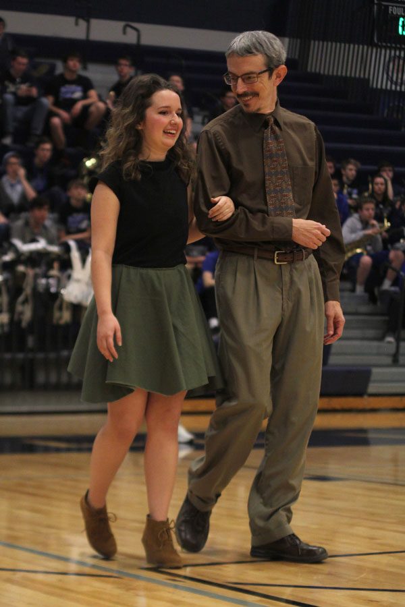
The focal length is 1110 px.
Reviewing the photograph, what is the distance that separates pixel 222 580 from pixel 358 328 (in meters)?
7.53

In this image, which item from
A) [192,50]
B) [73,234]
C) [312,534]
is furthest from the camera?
[192,50]

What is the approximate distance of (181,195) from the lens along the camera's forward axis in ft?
11.3

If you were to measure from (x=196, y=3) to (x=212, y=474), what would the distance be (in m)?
11.5

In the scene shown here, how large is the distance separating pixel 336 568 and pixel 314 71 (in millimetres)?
12035

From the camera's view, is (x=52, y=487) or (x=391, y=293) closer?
(x=52, y=487)

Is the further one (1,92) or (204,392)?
(1,92)

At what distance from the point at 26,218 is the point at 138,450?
342 cm

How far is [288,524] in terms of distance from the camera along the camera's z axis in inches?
137

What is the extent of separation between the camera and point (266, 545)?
3.47 meters

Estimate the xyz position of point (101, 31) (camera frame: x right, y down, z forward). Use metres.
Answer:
(-1.24, -3.34, 13.58)

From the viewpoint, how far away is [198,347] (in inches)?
131

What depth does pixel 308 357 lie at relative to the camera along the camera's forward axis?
3479mm

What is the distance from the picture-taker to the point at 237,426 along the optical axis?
11.1ft

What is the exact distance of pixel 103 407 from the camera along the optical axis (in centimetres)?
856

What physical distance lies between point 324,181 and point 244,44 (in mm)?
530

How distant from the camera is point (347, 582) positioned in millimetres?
3107

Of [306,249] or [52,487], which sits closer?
[306,249]

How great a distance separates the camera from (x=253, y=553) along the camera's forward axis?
3.50 metres

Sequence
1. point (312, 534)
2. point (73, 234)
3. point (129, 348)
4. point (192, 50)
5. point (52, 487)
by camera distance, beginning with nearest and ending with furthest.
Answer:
point (129, 348) → point (312, 534) → point (52, 487) → point (73, 234) → point (192, 50)

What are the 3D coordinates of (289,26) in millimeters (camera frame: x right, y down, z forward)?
(1122, -3585, 14344)

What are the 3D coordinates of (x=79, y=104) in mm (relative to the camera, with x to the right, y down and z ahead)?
(-1223, -1985, 11070)

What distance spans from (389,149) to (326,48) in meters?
2.04
